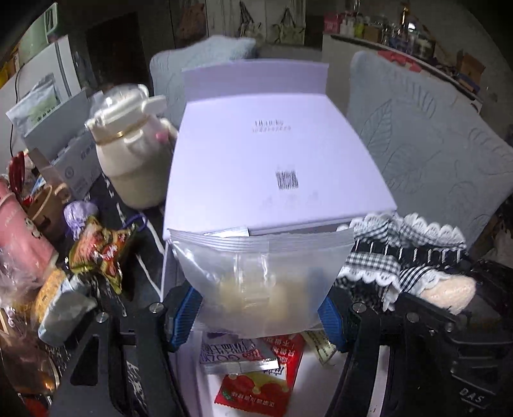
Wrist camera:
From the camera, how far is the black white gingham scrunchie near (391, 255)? The distance between the camera and the black white gingham scrunchie near (391, 255) comes out to 10.3 cm.
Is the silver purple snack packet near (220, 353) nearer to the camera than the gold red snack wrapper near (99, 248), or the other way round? For the gold red snack wrapper near (99, 248) versus the silver purple snack packet near (220, 353), closer to the camera is the silver purple snack packet.
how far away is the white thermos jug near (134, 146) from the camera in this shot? Seen from the camera, the white thermos jug near (134, 146) lies at a depth of 17.3 cm.
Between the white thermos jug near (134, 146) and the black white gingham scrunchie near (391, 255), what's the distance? The vector from the white thermos jug near (134, 146) to the black white gingham scrunchie near (391, 255) has a length of 24.9 cm.
